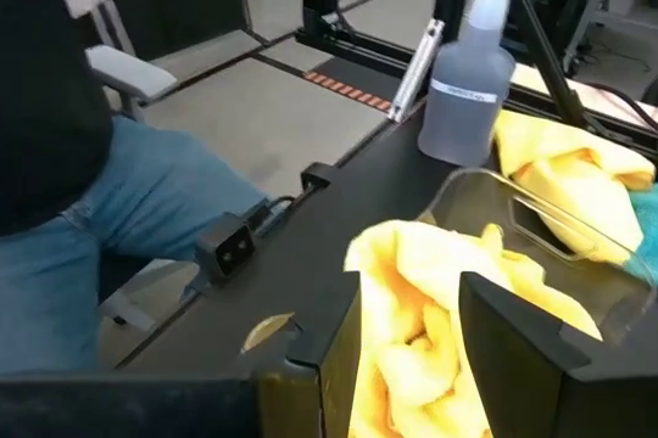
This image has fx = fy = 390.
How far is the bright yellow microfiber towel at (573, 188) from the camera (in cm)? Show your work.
Physical span: about 16.1 cm
Edge pixels: (499, 157), (634, 214)
Span in the image = sqrt((634 - 499)^2 + (214 - 157)^2) = 147 px
Distance = focal length * physical span / span in the image = 390 * 16.1 / 147 = 42.7 cm
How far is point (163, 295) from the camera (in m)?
1.12
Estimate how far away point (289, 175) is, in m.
1.55
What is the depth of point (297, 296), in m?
0.36
